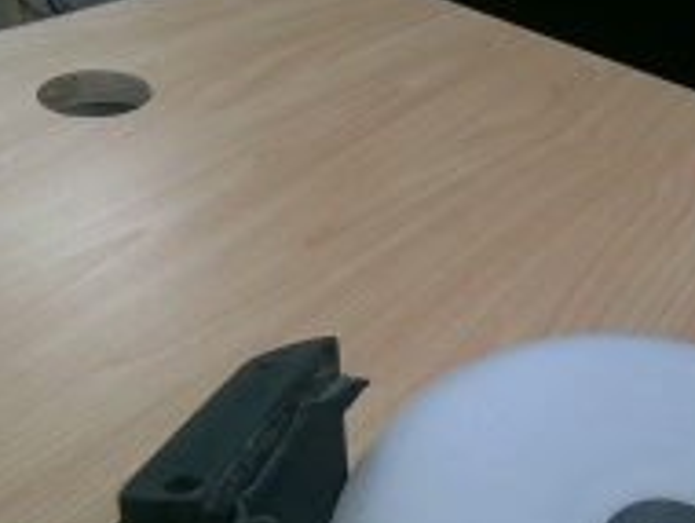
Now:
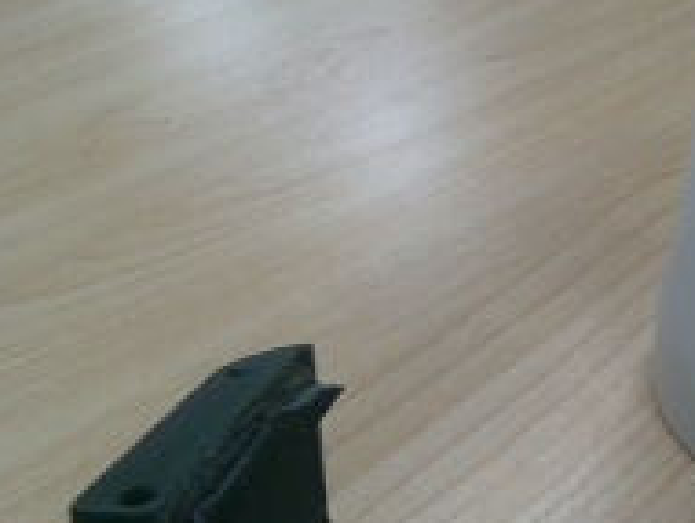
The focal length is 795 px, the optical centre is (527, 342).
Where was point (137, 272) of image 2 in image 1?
out of view
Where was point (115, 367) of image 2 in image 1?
out of view
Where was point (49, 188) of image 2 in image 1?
out of view
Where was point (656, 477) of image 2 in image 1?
out of view
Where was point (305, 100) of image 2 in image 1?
out of view
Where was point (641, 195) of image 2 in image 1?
out of view
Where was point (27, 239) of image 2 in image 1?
out of view
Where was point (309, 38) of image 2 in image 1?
out of view
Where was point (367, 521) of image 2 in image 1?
out of view
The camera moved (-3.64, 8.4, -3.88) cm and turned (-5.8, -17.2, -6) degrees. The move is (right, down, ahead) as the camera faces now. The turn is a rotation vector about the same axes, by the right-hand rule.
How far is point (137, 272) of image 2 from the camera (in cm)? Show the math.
In image 1: out of view, so can't triangulate
Estimated depth ~ 23.8 cm
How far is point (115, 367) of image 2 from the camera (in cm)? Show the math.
In image 1: out of view, so can't triangulate
Estimated depth ~ 21.4 cm
